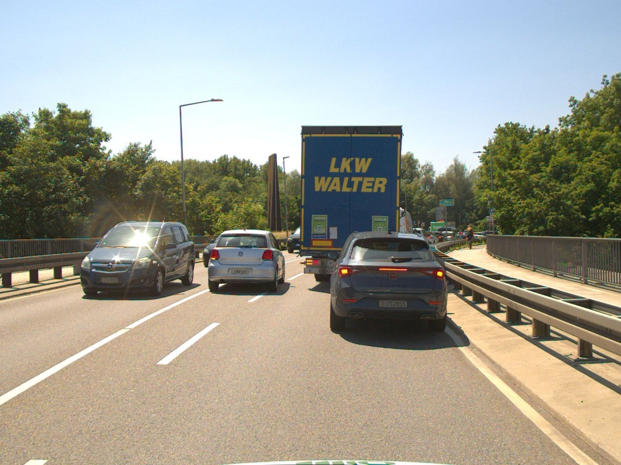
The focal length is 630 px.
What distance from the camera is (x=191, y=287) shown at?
52.1 ft

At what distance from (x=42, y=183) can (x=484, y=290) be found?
28348 millimetres

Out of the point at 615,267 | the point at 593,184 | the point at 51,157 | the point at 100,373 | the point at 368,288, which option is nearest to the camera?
the point at 100,373

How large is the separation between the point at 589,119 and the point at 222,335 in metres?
66.3

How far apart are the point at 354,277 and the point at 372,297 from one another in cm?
36

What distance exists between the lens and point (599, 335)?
5613 millimetres

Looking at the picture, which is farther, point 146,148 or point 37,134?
point 146,148

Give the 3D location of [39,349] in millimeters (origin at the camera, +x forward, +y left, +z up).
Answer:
(7761, 3353, -1377)

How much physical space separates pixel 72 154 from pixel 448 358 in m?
34.2

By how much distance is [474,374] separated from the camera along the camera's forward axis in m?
6.59

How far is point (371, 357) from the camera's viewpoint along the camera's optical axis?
7.38 metres

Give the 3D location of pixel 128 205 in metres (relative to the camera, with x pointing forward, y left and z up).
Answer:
(36.71, 10.67, 1.52)

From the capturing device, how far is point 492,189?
6332cm

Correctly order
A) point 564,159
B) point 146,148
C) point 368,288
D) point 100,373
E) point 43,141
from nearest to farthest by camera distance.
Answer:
1. point 100,373
2. point 368,288
3. point 43,141
4. point 146,148
5. point 564,159

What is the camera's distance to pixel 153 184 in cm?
3658

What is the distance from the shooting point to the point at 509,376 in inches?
255

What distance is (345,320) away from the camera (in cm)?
923

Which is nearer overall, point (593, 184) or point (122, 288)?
point (122, 288)

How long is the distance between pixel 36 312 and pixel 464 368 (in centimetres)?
779

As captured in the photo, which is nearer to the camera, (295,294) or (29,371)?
(29,371)

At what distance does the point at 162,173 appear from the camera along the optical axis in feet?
121

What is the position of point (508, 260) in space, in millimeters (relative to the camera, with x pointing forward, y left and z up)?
(23546, -7440, -1004)

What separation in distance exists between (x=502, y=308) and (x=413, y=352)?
11.3ft
